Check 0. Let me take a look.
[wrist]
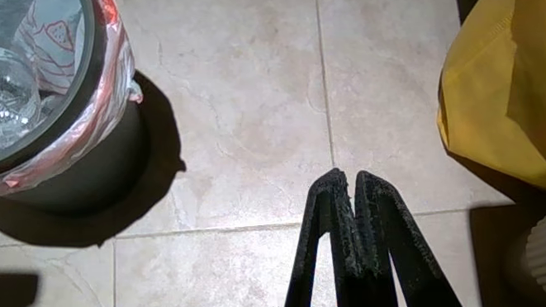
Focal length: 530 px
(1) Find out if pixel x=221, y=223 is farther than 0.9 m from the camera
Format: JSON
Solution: {"value": false}
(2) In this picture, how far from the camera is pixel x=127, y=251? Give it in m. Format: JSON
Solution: {"value_m": 0.717}
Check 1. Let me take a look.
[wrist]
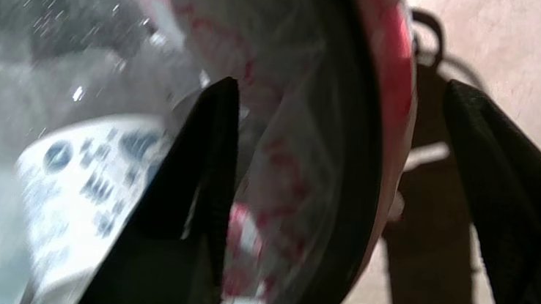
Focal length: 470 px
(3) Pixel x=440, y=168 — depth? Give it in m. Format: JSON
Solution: {"value_m": 0.452}
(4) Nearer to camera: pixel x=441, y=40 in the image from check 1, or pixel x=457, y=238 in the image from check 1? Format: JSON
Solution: {"value": "pixel x=441, y=40 in the image from check 1"}
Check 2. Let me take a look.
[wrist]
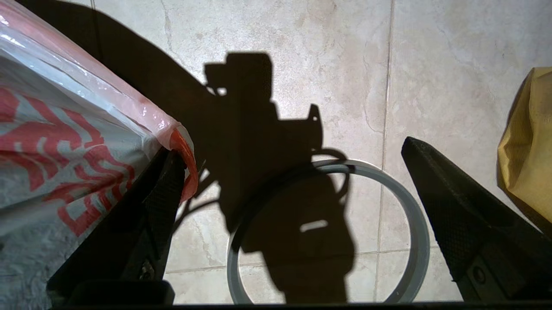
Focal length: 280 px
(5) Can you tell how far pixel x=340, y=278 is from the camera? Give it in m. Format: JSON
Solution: {"value_m": 0.361}
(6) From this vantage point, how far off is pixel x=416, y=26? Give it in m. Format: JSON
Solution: {"value_m": 0.300}
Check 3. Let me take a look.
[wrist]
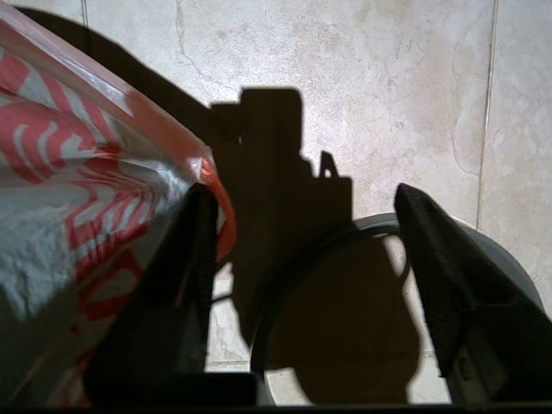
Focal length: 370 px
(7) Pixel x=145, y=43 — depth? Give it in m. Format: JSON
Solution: {"value_m": 0.266}
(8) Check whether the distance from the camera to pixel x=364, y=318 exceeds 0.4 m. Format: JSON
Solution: {"value": false}
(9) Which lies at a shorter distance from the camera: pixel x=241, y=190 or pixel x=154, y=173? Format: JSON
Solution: {"value": "pixel x=154, y=173"}
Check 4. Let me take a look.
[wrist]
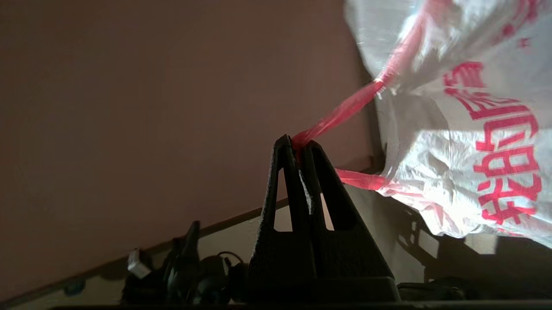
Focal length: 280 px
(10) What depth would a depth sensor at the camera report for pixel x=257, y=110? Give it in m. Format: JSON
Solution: {"value_m": 0.737}
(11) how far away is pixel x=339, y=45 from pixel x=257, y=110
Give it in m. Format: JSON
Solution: {"value_m": 0.295}
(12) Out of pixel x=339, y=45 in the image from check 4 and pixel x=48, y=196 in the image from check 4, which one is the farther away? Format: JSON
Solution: {"value": "pixel x=339, y=45 in the image from check 4"}
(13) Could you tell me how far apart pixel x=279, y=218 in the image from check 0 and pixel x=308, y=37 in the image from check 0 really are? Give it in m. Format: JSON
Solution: {"value_m": 0.275}
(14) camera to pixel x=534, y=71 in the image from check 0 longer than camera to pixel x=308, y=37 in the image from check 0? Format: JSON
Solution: {"value": false}
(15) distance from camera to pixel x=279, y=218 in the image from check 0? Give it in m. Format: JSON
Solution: {"value_m": 0.719}
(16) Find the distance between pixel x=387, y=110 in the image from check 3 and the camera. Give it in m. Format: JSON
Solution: {"value_m": 0.281}
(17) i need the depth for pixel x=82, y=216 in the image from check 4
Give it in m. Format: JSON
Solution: {"value_m": 0.667}
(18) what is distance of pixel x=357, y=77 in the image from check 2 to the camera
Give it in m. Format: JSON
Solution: {"value_m": 0.305}
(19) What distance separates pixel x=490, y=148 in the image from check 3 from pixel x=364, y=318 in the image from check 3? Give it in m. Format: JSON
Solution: {"value_m": 0.172}
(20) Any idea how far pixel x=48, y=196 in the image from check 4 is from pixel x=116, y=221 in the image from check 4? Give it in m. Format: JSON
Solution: {"value_m": 0.156}
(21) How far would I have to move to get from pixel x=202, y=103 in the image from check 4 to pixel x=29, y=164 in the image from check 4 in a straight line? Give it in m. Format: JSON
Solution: {"value_m": 0.405}
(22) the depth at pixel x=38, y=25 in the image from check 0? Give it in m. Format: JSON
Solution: {"value_m": 0.573}
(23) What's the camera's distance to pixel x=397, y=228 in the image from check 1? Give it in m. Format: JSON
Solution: {"value_m": 0.485}
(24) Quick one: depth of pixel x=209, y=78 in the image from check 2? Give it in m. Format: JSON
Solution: {"value_m": 0.287}
